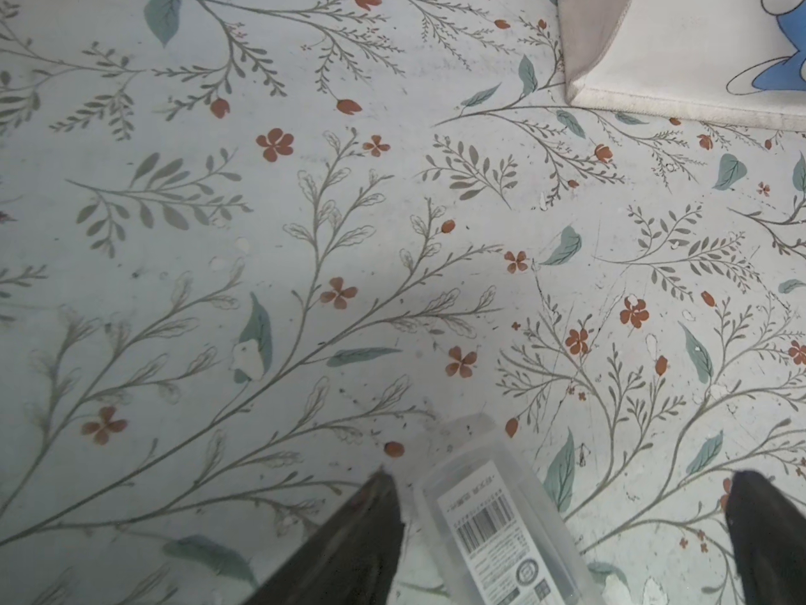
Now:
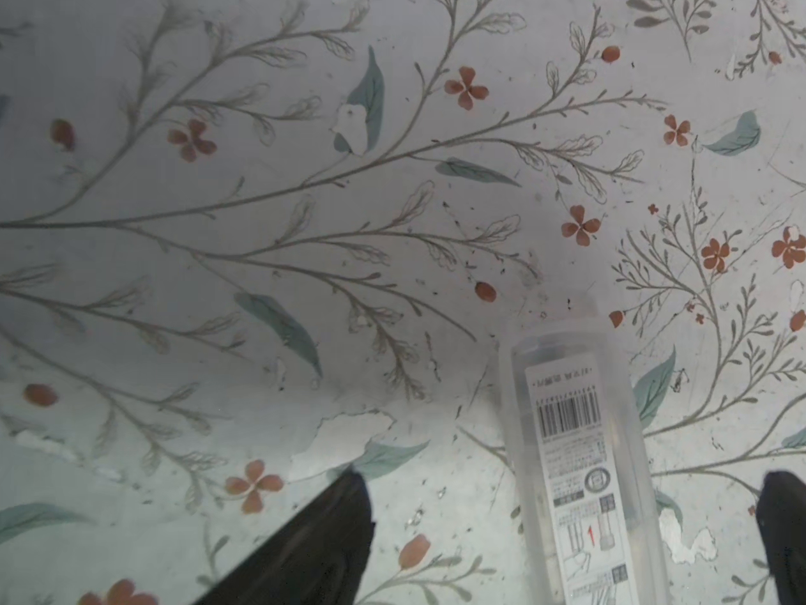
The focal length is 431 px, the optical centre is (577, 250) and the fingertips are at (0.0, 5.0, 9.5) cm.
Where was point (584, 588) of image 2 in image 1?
out of view
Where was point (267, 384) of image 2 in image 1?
out of view
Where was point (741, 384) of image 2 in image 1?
[634, 436]
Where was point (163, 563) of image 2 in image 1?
out of view
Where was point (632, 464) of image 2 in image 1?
[556, 545]
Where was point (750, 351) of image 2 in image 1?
[632, 405]
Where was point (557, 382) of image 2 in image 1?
[467, 500]
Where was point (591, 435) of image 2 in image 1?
[510, 533]
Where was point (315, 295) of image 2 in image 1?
[240, 515]
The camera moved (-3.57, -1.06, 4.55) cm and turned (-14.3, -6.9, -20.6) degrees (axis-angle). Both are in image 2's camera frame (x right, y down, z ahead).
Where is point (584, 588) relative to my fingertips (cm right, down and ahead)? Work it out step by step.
In image 1: out of view, so can't triangulate
Estimated depth ≈ 13.9 cm
Right of the camera ≈ 0.3 cm
Down from the camera ≈ 10.2 cm
From the fingertips = (right, down, depth) - fingertips = (0.3, 10.2, 13.9) - (0.0, 5.0, 9.5) = (0.3, 5.2, 4.4) cm
Between the fingers? no
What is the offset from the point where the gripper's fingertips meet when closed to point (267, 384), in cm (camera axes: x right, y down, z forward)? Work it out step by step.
In image 1: out of view, so can't triangulate
Estimated depth ≈ 13.8 cm
Right of the camera ≈ -9.9 cm
Down from the camera ≈ 4.0 cm
From the fingertips = (right, down, depth) - fingertips = (-9.9, 4.0, 13.8) - (0.0, 5.0, 9.5) = (-9.9, -1.0, 4.3) cm
Between the fingers? no
